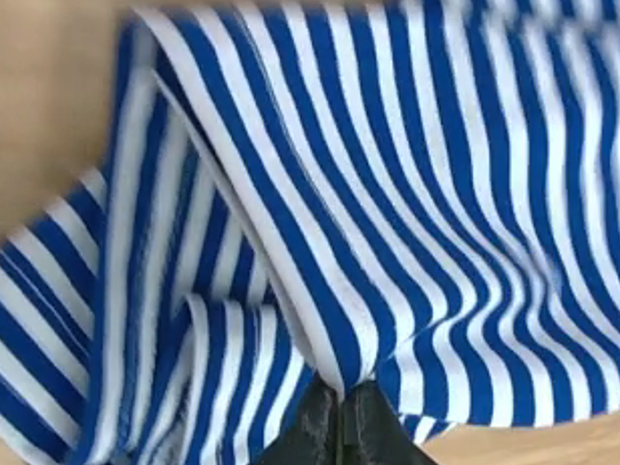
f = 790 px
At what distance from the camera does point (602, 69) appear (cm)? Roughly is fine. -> 20 cm
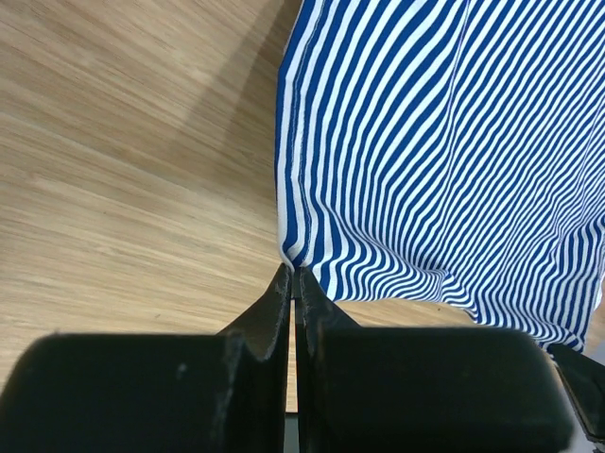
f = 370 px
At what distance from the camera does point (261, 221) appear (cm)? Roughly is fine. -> 20 cm
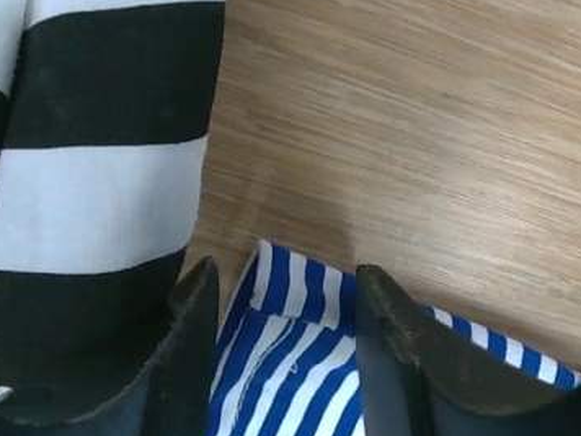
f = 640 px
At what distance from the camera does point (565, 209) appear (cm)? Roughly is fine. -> 16 cm
